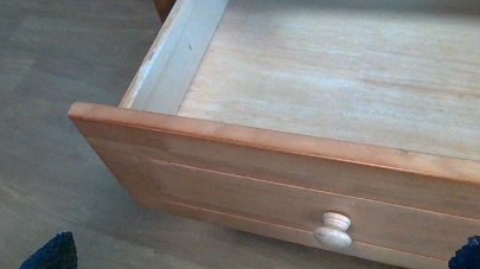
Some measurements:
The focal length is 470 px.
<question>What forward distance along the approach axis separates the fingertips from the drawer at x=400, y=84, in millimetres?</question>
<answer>About 309 mm.</answer>
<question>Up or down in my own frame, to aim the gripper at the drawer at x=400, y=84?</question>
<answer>The gripper should go down.</answer>
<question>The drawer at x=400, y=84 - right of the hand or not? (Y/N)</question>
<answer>Y.</answer>
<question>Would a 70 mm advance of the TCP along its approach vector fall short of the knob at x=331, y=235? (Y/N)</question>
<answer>Y.</answer>
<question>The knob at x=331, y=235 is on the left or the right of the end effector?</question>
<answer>For the knob at x=331, y=235, it's right.</answer>
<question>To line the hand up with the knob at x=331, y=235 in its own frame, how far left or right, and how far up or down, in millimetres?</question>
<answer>Move the gripper 63 mm right and 134 mm down.</answer>
